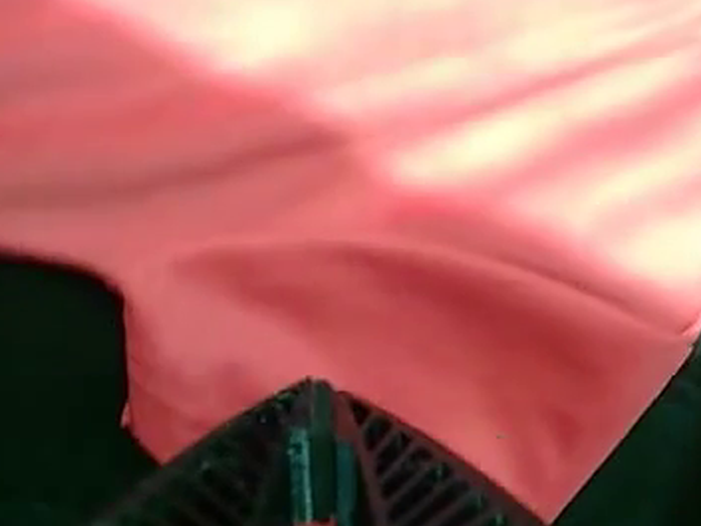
Q: the depth at the point at <517, 288>? No need to be exact.
A: Around 207 mm.
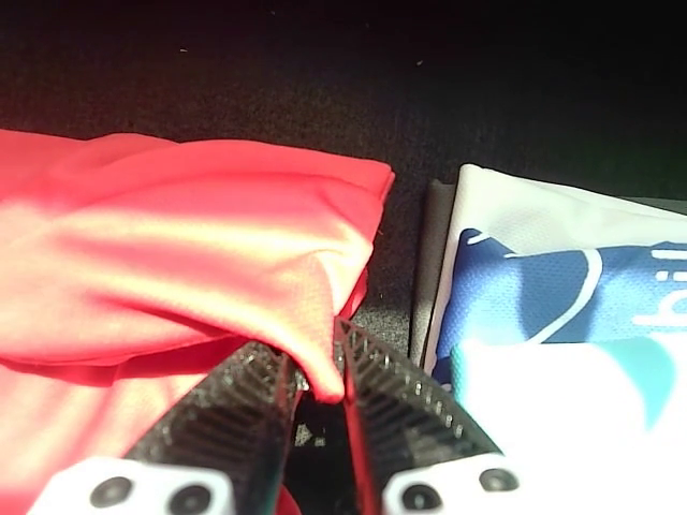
Q: the depth at the point at <558, 276>? No need to be exact.
A: Around 146 mm.
